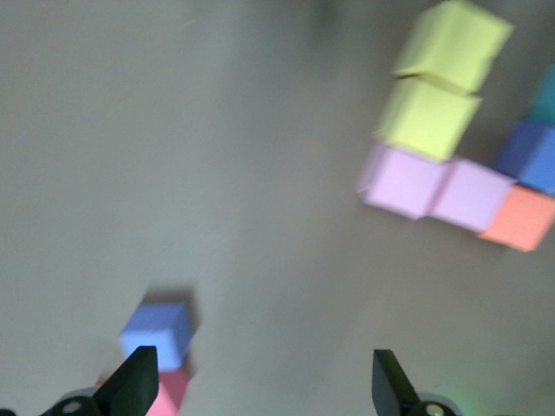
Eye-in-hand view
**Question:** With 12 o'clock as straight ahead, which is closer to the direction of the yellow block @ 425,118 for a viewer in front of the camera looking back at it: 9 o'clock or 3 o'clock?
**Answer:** 9 o'clock

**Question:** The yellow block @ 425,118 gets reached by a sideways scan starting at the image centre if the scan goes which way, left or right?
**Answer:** Right

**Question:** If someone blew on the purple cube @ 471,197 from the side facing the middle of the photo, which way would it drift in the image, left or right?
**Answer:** Right

